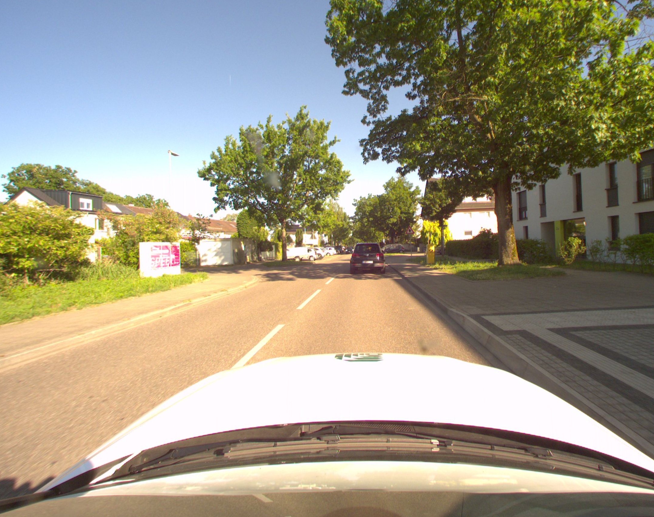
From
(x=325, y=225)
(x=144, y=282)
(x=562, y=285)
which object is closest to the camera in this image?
(x=562, y=285)

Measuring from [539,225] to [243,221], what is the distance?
41.4 m

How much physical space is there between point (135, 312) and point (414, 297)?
683 cm

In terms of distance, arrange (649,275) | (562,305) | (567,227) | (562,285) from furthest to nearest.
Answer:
(567,227) > (649,275) > (562,285) > (562,305)

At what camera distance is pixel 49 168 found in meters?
55.0

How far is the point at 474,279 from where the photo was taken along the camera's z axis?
9.77 meters

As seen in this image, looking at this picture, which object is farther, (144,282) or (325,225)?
(325,225)

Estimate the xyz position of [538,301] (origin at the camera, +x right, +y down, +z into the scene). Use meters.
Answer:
(4.54, 0.91, 5.91)

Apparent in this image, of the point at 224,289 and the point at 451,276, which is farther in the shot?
the point at 451,276

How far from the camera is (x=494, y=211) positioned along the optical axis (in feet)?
41.3

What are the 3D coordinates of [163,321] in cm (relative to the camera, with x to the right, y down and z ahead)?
(-341, 129, 666)

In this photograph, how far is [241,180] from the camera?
82.1 ft

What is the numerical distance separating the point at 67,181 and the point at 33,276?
55.5 metres

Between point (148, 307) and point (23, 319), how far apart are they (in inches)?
85.8

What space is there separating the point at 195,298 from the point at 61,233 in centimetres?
584

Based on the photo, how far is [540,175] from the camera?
39.8 feet

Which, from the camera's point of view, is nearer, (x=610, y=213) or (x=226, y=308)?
(x=226, y=308)

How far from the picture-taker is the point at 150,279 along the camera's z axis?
12.0 metres

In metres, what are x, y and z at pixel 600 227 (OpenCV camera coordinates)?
(15.44, -1.70, 15.00)

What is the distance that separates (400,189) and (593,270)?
47.1m

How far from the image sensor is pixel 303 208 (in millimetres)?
26151

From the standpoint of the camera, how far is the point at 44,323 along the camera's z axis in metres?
6.36

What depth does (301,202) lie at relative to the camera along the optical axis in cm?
2609
